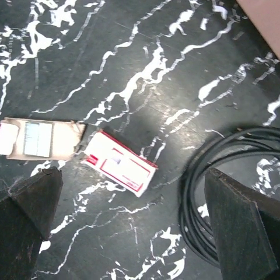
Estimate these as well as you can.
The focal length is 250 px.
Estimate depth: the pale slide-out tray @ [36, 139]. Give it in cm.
About 25.5 centimetres
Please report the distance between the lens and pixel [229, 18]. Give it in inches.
About 9.8 inches
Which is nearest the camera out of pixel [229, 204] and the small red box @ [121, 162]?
Pixel [229, 204]
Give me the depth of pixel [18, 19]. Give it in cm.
About 25.0 centimetres
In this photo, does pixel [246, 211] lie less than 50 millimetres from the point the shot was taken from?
No
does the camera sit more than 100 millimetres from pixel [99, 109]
Yes
